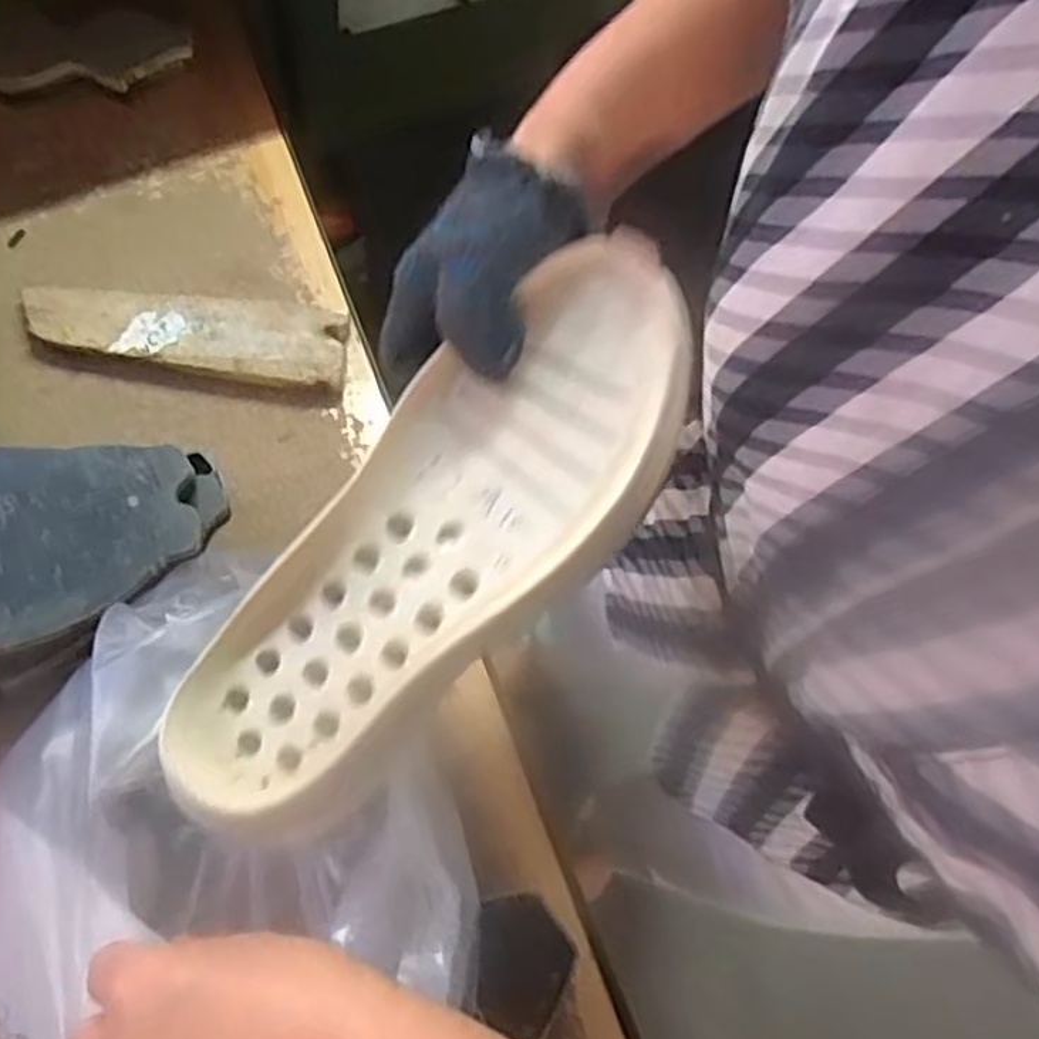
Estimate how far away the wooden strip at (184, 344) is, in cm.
65.5
